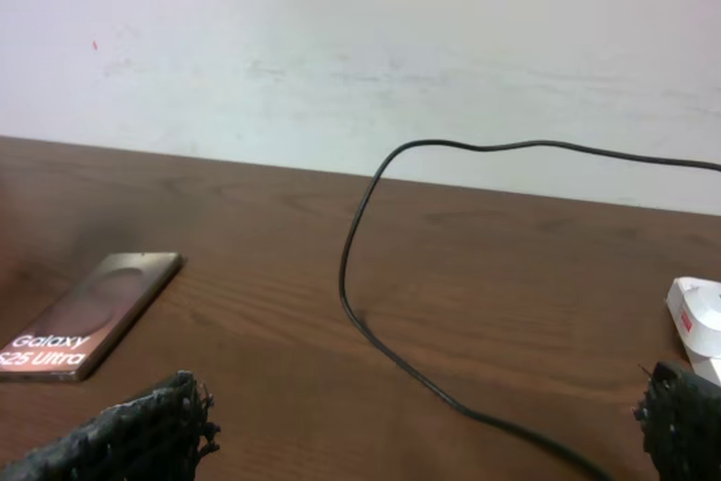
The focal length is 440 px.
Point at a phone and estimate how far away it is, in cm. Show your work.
Pixel: (70, 336)
Endpoints: (25, 379), (167, 252)
Span in pixels = sqrt((167 - 25)^2 + (379 - 252)^2) = 191 px
True span: about 15.6 cm
Distance from the camera = focal length * true span / span in pixels = 440 * 15.6 / 191 = 35.9 cm
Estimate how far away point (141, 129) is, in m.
0.70
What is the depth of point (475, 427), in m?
0.28
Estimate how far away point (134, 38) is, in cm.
62.8
